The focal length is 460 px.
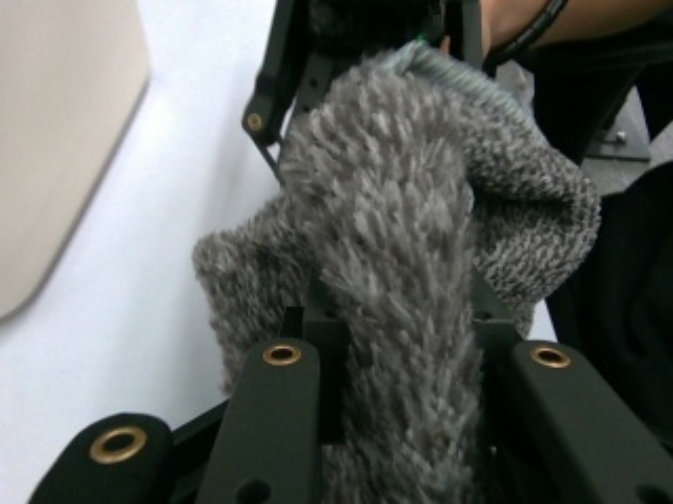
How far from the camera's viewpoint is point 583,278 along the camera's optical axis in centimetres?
35.5

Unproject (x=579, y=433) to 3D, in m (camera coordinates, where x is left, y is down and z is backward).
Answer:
(-0.029, 0.022, -0.054)

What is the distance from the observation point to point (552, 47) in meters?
0.377

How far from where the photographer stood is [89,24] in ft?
0.851

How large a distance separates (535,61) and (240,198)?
0.280 meters

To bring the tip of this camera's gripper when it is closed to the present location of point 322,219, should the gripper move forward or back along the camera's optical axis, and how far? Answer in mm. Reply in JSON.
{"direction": "back", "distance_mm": 30}

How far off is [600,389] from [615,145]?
4.741 ft

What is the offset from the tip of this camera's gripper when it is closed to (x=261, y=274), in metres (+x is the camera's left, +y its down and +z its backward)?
(0.032, -0.002, -0.008)

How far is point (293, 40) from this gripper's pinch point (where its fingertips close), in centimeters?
11.2

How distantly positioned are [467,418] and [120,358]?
206 millimetres

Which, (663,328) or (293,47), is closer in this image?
(293,47)

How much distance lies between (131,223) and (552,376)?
0.267 meters

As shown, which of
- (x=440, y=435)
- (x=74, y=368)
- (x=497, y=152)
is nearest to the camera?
(x=440, y=435)

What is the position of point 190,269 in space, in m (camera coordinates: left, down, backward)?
(0.083, 0.010, -0.262)

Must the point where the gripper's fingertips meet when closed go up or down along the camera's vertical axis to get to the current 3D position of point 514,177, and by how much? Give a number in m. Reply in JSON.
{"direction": "up", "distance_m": 0.024}

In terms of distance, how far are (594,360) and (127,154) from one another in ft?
1.148

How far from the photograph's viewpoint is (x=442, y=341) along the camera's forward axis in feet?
0.239

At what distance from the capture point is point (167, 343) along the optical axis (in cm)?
23.5

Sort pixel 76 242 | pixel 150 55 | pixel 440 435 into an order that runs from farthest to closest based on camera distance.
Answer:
pixel 150 55 → pixel 76 242 → pixel 440 435

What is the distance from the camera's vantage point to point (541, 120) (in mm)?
477

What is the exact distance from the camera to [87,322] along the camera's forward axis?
9.48 inches

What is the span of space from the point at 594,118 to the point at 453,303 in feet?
1.551

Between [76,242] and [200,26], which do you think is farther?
[200,26]

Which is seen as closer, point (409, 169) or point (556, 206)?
point (409, 169)

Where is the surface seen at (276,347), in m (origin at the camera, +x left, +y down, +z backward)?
(0.010, 0.016, -0.075)

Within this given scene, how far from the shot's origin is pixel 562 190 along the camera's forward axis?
103 mm

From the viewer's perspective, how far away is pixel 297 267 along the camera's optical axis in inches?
4.63
